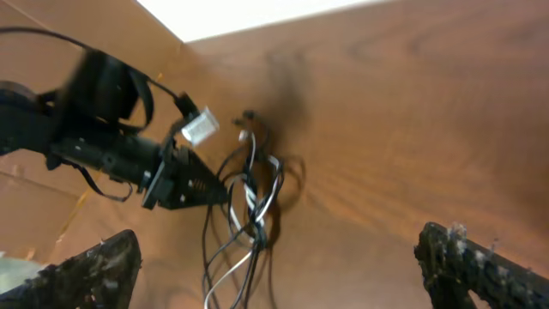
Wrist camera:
**Question:** Camera distance of the spot at pixel (531, 108)?
A) 9.6 in
B) 4.4 in
**Answer:** A

**Question:** depth of the spot at pixel (331, 40)
A) 11.5 in
B) 4.7 in
C) 7.4 in
D) 18.0 in
**Answer:** D

**Question:** Find the distance between the spot at pixel (29, 112) and the camera.
A) 9.8 in
B) 16.8 in
**Answer:** A

**Question:** Report the depth value at the spot at pixel (156, 147).
A) 13.1 in
B) 3.6 in
C) 6.9 in
**Answer:** A

**Question:** Is the distance from the camera to the spot at pixel (36, 63) smaller than the distance from the camera to the spot at pixel (259, 240)?
A) Yes
B) No
**Answer:** B

**Question:** Please tell me the depth of the spot at pixel (505, 63) as seen from the camera.
A) 21.5 in
B) 10.8 in
**Answer:** B

